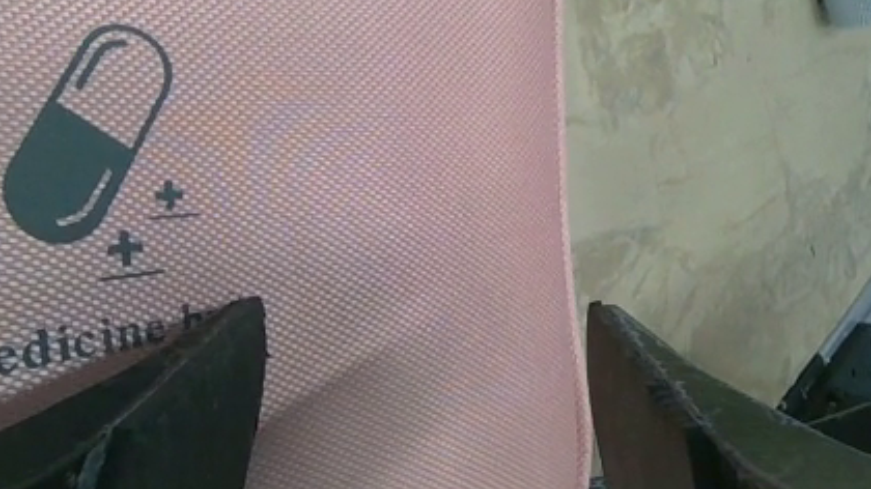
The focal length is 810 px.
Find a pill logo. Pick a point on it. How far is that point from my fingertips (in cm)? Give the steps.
Where the fingertips would meet: pixel (422, 320), depth ~ 14.8 cm
Pill logo: pixel (73, 158), depth ~ 12.7 cm
Ahead = object depth - fingertip depth = 12.7 - 14.8 = -2.1 cm
Right of the fingertips ~ -5.4 cm
Down from the fingertips ~ -2.9 cm
Distance = sqrt(ahead**2 + right**2 + down**2) = sqrt((-2.1)**2 + (-5.4)**2 + (-2.9)**2) = 6.5 cm
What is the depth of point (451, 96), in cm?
18.9
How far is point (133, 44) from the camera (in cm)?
13.5
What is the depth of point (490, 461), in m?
0.193
